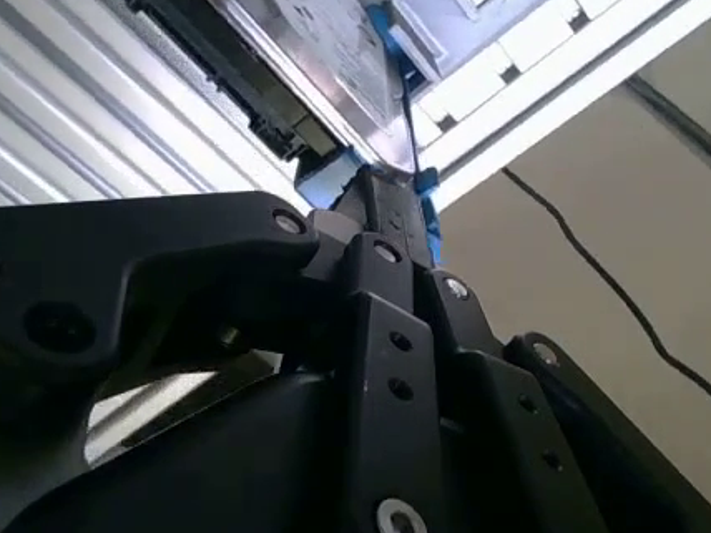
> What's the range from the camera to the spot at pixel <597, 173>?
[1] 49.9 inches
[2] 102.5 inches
[1]
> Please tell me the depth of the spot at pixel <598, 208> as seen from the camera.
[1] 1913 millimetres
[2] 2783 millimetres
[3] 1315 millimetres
[3]
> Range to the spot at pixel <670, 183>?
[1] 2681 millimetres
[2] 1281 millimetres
[2]
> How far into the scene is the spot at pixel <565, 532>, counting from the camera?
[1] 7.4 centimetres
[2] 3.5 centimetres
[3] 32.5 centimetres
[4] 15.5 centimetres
[1]
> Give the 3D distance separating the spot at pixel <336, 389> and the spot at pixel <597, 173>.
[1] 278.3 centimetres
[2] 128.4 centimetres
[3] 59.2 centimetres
[2]
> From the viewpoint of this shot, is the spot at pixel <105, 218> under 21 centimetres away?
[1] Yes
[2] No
[1]
